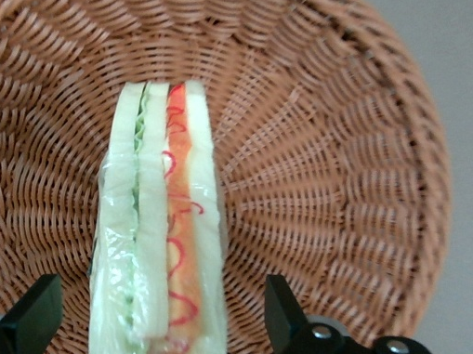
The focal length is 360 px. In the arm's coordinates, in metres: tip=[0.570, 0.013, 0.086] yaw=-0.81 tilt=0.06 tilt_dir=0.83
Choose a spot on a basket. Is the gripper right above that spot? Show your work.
Basket: at (332, 154)
Spot straight below the gripper: (166, 281)
Offset right in the picture ≈ 0.102 m
Offset up in the picture ≈ 0.051 m
Picture right, in the arm's axes = (cos(yaw), sin(yaw)) = (cos(-0.81), sin(-0.81)) = (0.689, -0.724)
Picture up, in the arm's axes = (-sin(yaw), cos(yaw)) = (0.724, 0.689)
Move = offset right · picture right + offset up · picture up = 0.102 · (0.689, -0.724) + 0.051 · (0.724, 0.689) = (0.107, -0.039) m
New position = tip + move = (0.570, 0.013) + (0.107, -0.039) = (0.677, -0.026) m
Distance to move = √(0.107² + (-0.039)²) = 0.114 m
Lined up (within 0.02 m)? 0.114 ≥ 0.02, so no
